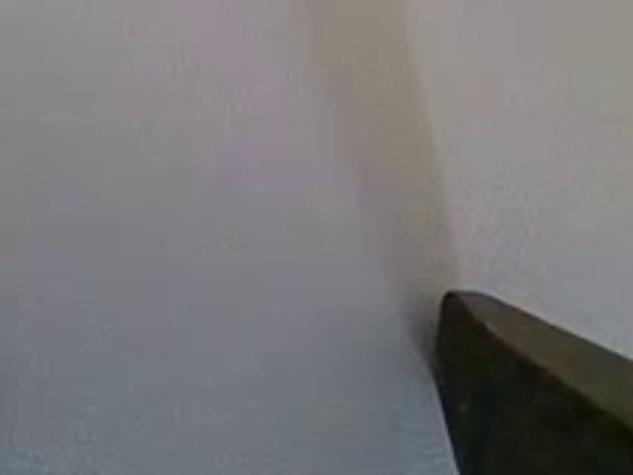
camera depth of the surface at (338,210) (centimeters): 11
point-to-point distance the surface at (625,321)–the surface at (479,270) (centimeters): 2
the surface at (303,225) depth value (centimeters): 11
range to the surface at (150,156) (centimeters): 11
